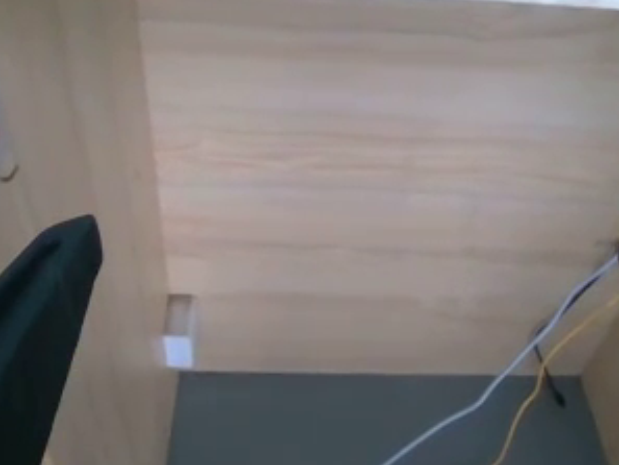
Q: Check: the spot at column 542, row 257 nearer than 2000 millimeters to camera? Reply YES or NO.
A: YES.
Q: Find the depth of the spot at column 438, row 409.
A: 1200 millimeters.
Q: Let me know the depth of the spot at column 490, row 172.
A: 944 millimeters.
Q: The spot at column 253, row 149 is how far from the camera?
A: 900 millimeters.
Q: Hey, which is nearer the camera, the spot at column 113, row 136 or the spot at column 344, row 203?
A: The spot at column 113, row 136.
